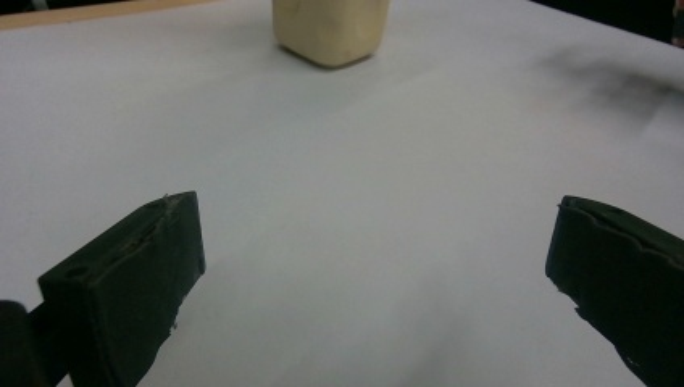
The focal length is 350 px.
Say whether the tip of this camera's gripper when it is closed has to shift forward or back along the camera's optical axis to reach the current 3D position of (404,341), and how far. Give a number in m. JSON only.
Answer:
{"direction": "forward", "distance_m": 0.029}

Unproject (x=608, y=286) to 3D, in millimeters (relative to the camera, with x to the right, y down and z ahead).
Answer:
(56, 19, 72)

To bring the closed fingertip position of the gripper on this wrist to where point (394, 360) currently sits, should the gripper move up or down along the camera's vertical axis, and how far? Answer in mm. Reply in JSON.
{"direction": "down", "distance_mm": 58}

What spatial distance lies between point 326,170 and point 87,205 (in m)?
0.125

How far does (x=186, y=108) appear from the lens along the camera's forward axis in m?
0.239

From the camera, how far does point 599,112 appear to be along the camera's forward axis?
0.313m

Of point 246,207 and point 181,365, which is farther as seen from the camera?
point 246,207

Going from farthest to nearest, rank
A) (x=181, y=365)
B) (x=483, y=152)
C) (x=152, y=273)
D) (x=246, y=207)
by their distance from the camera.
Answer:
1. (x=483, y=152)
2. (x=246, y=207)
3. (x=181, y=365)
4. (x=152, y=273)

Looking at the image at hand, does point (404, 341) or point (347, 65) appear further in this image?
point (347, 65)

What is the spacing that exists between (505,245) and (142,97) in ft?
0.828

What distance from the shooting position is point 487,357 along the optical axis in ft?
0.465

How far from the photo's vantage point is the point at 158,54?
0.290 m

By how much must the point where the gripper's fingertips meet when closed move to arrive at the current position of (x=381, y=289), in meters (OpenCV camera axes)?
(0.008, 0.036, 0.045)

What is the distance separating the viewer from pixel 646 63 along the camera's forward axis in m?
0.417

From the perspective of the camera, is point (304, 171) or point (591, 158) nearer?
point (304, 171)

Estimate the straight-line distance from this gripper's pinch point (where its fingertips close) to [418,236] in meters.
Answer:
0.078

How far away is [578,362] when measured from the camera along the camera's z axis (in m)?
0.145

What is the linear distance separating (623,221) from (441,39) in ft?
1.224

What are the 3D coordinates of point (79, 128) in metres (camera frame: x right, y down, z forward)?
(-0.160, -0.040, 0.212)

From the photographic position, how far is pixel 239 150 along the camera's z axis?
215 mm

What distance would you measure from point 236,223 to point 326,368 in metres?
0.082

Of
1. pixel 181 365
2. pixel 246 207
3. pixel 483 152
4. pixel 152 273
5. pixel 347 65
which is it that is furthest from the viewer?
pixel 347 65

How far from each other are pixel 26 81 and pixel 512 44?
18.21 inches

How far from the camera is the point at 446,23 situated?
1.430 ft

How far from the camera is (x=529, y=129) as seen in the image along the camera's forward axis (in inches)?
10.83

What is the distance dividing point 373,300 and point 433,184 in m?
0.090

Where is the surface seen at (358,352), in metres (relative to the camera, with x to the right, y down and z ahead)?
(0.007, 0.062, 0.137)
